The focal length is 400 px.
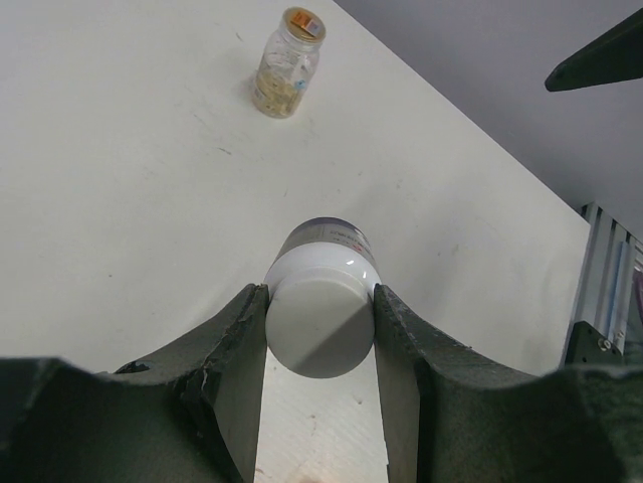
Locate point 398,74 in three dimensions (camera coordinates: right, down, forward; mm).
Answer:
(99, -220, 507)

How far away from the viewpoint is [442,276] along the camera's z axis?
0.411 meters

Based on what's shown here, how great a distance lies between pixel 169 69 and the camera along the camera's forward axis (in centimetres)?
37.6

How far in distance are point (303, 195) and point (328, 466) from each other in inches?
9.17

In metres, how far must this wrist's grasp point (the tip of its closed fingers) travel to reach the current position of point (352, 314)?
0.018

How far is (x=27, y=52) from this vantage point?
329 mm

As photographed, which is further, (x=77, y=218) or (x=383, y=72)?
(x=383, y=72)

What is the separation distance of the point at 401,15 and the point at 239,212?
380 millimetres

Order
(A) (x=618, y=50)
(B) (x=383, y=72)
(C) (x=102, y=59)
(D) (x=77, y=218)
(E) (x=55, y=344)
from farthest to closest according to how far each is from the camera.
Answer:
(B) (x=383, y=72), (C) (x=102, y=59), (D) (x=77, y=218), (E) (x=55, y=344), (A) (x=618, y=50)

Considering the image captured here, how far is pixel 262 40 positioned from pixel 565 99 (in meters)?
0.389

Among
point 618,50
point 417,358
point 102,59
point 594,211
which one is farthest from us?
point 594,211

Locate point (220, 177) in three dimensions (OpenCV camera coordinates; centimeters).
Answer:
(-9.1, -6.1, 35.4)

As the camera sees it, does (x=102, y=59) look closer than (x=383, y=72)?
Yes

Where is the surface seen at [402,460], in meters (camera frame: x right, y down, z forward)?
(0.019, 0.051, 0.093)

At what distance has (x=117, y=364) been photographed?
271 mm

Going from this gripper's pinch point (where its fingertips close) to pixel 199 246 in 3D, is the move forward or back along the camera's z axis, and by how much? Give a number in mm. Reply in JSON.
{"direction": "forward", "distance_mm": 175}

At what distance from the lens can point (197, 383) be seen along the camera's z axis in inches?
2.61

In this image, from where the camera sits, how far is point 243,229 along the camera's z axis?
0.344 meters

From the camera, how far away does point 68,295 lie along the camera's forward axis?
27.5 centimetres

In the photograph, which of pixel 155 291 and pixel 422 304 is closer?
pixel 155 291

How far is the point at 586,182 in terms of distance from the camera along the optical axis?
567mm

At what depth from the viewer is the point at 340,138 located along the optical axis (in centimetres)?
42.7

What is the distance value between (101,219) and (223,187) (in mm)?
101

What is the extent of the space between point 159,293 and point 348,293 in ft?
0.696

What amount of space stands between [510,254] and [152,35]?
45.3cm

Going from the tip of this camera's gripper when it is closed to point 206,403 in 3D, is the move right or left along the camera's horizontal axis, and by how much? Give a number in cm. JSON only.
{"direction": "left", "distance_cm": 2.1}

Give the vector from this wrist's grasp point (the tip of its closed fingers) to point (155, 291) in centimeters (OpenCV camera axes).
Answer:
(-12.6, 1.7, 14.8)
